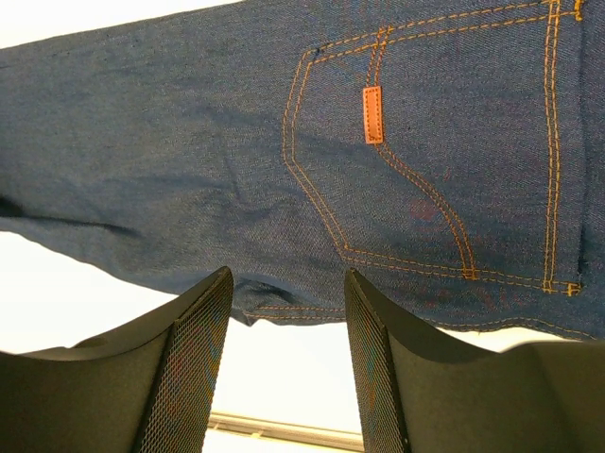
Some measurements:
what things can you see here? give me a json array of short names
["blue denim jeans", "back pocket", "small orange-brown tag", "white surface", "two dark gripper fingers"]
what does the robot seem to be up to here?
it looks like it's handling a pair of jeans, maybe to fold or straighten them.
Of the two, the spot at pixel (186,21) and the back pocket at (426,170), which one is farther back?
The spot at pixel (186,21)
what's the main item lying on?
the denim jeans are lying on a white surface.
